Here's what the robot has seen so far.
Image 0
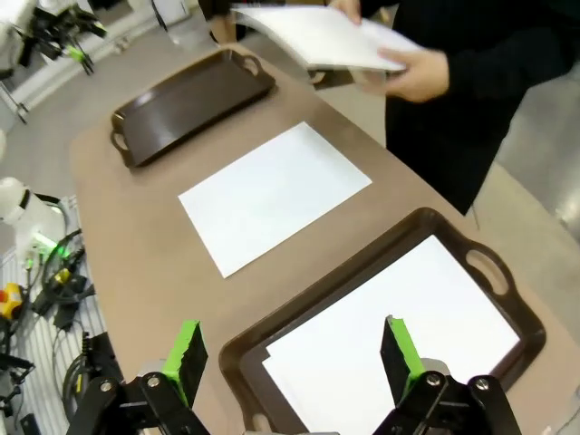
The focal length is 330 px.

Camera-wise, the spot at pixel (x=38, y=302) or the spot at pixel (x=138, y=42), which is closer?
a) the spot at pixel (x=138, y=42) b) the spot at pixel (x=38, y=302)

b

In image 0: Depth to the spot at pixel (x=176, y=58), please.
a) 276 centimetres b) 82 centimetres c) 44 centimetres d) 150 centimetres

a

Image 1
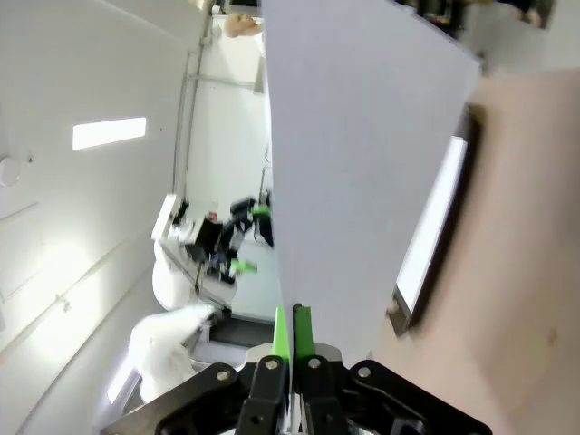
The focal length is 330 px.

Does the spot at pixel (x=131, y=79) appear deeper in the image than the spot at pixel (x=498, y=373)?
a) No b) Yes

b

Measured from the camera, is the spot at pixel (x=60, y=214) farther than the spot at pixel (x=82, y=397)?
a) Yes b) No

b

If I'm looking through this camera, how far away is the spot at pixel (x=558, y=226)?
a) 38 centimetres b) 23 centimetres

b

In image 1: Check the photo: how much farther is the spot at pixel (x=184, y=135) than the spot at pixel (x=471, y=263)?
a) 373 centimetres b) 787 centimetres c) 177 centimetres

a

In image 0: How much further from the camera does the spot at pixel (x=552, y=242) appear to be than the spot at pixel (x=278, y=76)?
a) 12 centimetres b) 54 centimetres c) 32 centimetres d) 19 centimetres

b

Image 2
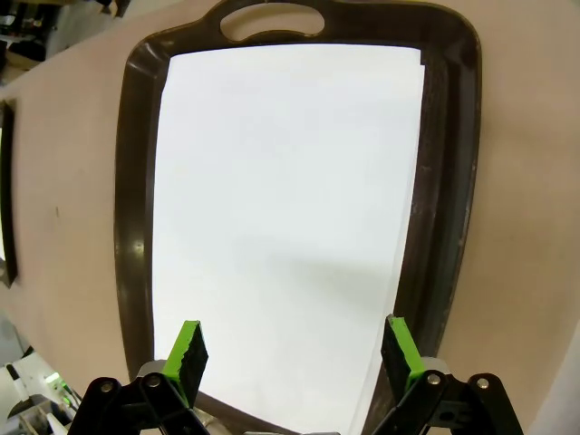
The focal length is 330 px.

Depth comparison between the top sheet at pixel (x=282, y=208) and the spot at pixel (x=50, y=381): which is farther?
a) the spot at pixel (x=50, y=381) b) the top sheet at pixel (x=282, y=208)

a

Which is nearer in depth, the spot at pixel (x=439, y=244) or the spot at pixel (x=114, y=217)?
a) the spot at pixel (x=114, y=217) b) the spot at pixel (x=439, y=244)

b

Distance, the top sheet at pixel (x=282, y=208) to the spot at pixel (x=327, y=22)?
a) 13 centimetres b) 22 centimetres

a

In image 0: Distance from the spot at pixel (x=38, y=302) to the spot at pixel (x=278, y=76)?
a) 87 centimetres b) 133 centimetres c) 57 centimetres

a

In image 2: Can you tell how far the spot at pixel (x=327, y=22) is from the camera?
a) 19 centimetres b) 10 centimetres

a

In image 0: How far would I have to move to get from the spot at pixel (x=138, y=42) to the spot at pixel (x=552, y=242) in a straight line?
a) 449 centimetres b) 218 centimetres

a

